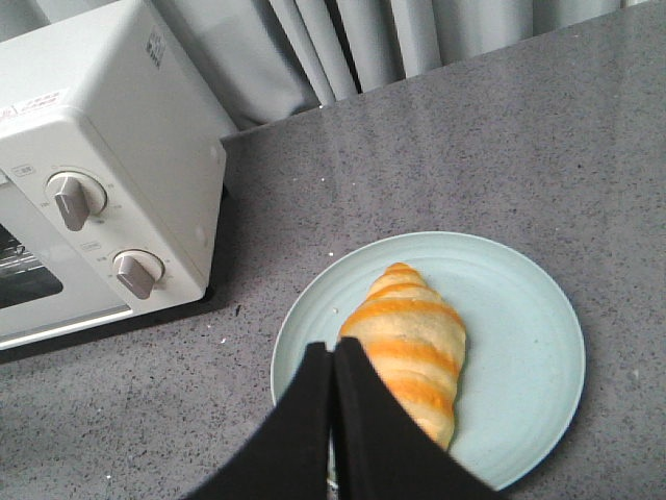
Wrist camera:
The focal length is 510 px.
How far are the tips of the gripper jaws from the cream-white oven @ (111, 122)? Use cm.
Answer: About 29.3 centimeters.
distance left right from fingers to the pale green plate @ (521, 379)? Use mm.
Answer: Right 117 millimeters.
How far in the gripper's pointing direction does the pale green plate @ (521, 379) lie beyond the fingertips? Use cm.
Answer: About 16.8 centimeters.
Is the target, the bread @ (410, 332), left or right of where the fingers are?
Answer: Right.
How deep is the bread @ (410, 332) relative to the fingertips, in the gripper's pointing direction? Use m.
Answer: About 0.177 meters.
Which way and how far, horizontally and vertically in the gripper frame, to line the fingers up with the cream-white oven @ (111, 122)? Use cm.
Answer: Left 14.8 centimeters / up 2.3 centimeters.
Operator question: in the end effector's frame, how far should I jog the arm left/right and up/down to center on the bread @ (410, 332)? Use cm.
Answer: Right 4.8 centimeters / down 9.5 centimeters.
